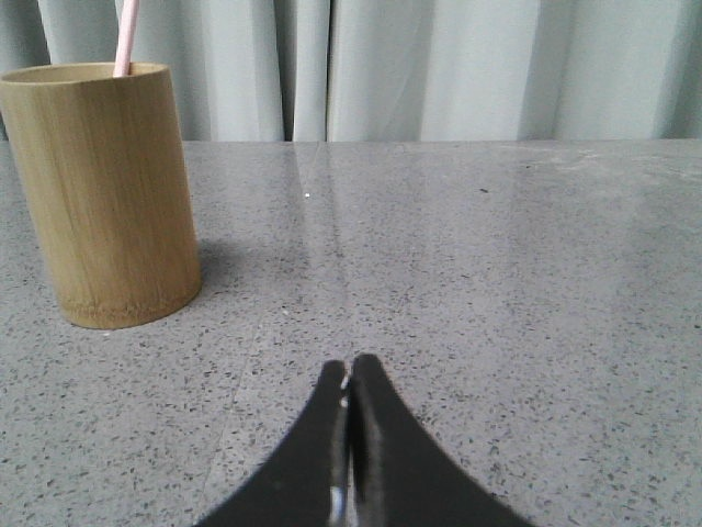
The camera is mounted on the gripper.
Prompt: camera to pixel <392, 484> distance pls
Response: 3 in

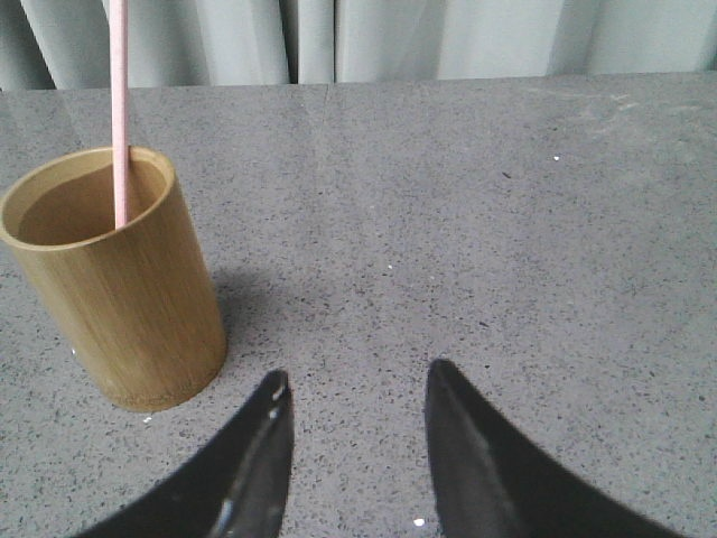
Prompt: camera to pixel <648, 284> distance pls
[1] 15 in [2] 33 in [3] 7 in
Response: 1

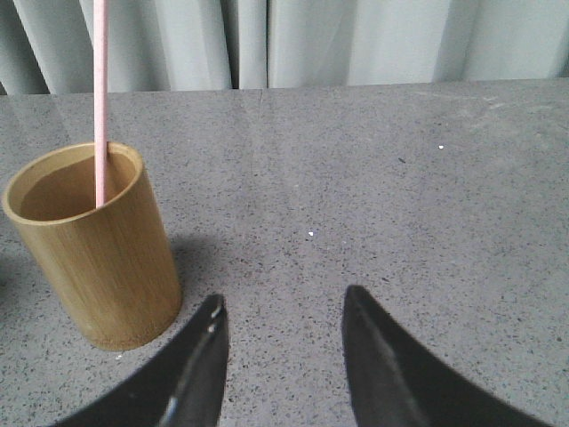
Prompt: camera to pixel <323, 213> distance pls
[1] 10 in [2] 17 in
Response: 2

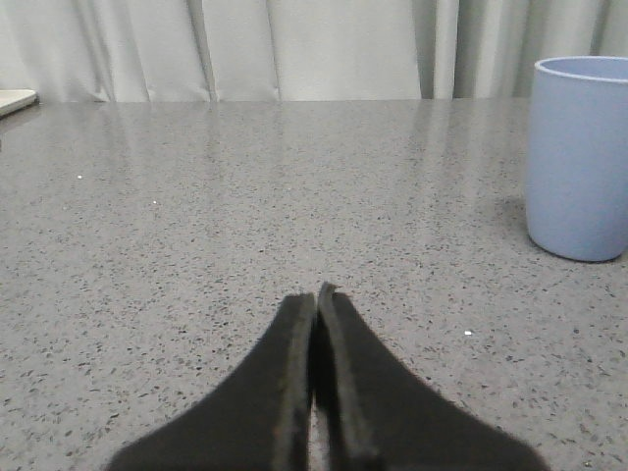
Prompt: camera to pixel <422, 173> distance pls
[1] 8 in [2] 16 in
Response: 2

